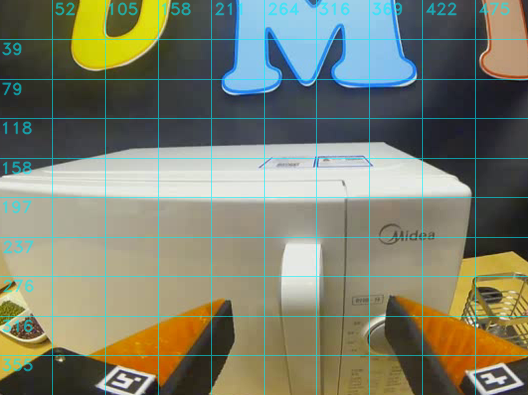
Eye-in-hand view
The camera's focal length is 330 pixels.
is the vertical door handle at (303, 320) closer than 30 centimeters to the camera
yep
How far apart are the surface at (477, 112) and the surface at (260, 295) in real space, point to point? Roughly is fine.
50 centimeters
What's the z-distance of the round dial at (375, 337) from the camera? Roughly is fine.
17 centimeters
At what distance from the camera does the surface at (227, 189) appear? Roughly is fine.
16 centimeters
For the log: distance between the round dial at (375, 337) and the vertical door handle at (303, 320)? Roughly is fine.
5 centimeters
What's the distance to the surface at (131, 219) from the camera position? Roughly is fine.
17 centimeters
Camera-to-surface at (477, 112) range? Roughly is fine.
45 centimeters
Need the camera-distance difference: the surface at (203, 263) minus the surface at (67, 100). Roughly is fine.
-44 centimeters
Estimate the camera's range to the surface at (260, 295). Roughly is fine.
17 centimeters
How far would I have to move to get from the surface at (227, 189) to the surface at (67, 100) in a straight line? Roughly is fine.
67 centimeters
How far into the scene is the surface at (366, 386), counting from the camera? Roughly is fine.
19 centimeters
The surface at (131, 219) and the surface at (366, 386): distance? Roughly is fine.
21 centimeters
